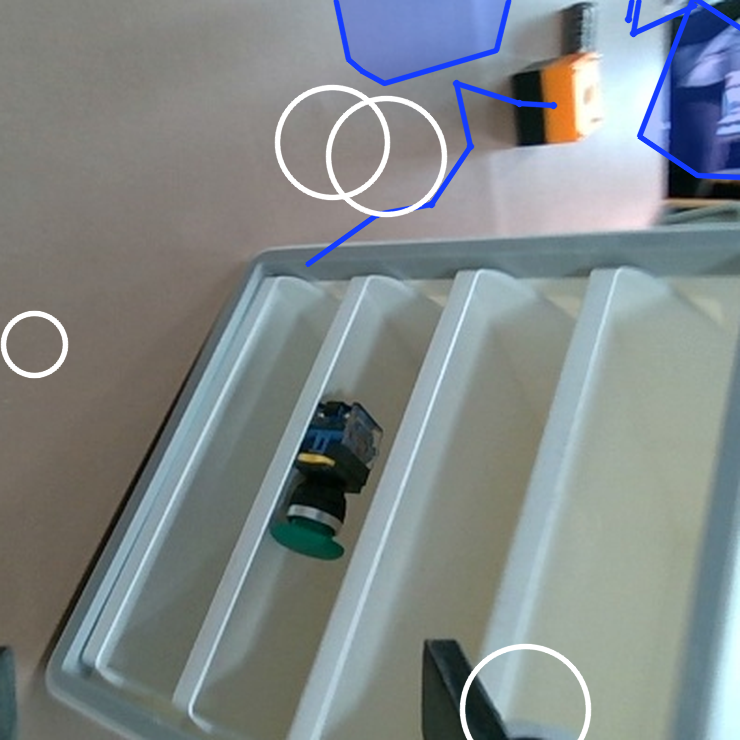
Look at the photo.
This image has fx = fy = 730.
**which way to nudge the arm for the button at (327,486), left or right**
right

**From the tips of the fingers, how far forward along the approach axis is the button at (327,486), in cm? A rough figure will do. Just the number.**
20

